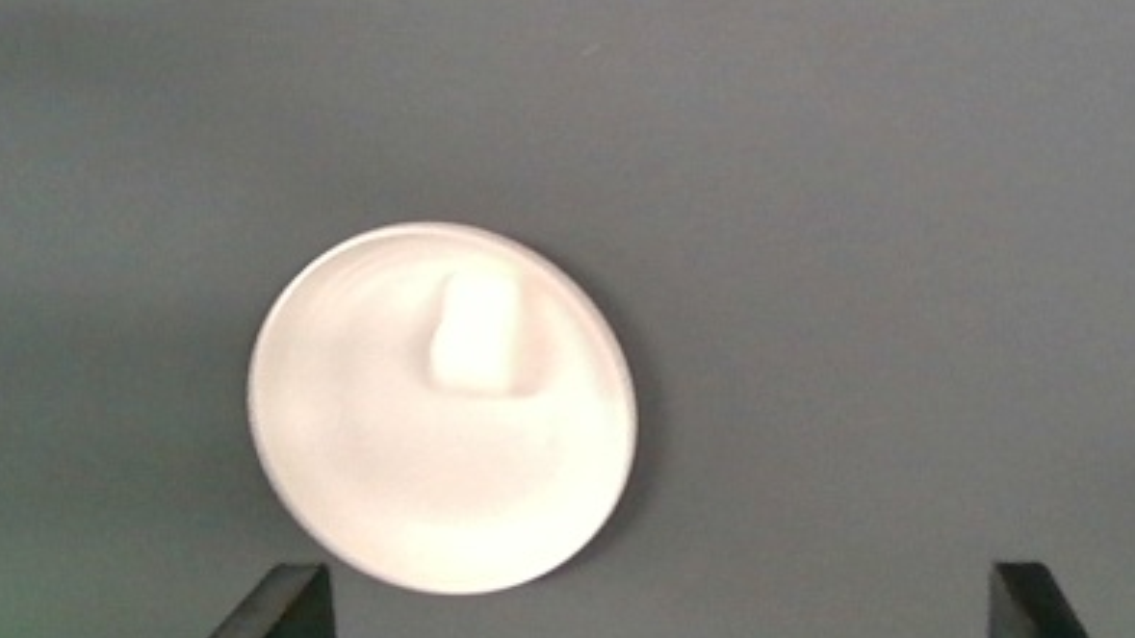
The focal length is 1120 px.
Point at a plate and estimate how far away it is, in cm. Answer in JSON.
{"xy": [365, 480], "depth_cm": 59.5}
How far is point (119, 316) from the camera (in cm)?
59.4
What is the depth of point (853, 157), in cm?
54.3
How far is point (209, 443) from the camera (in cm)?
60.6
